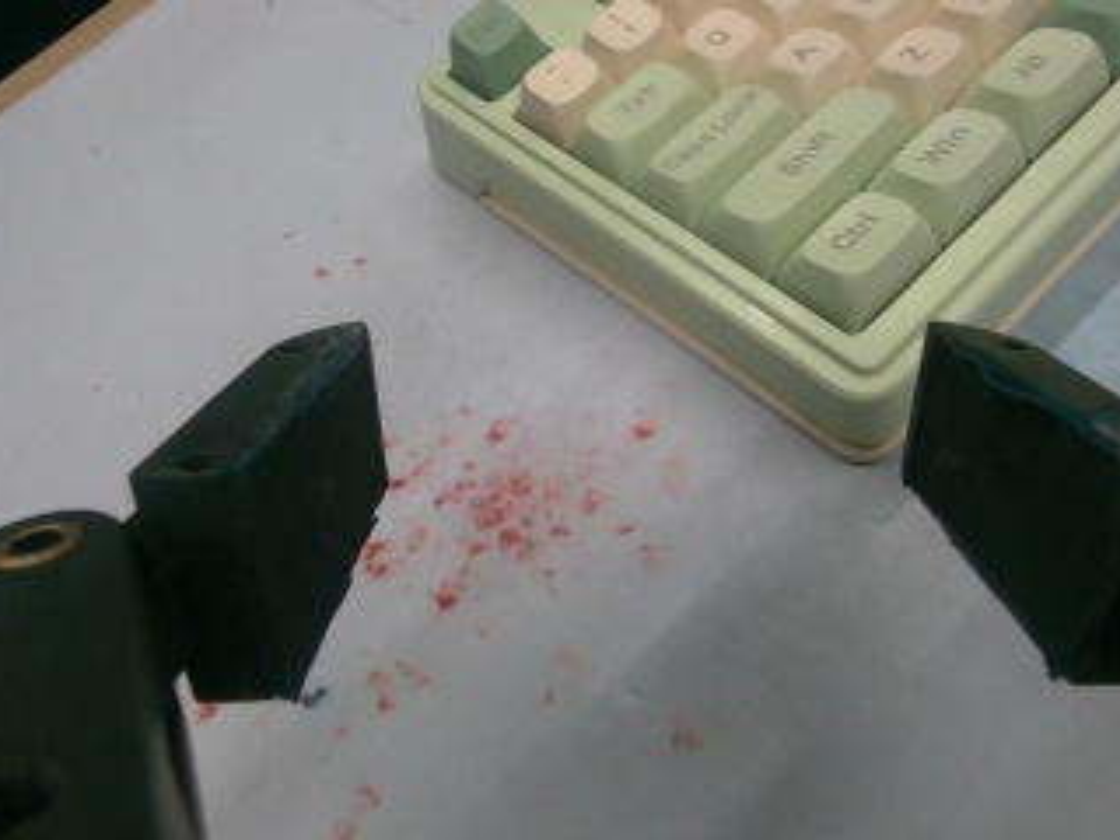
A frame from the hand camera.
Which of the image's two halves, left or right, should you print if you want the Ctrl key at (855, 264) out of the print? left
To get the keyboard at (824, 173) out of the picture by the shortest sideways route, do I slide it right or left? right
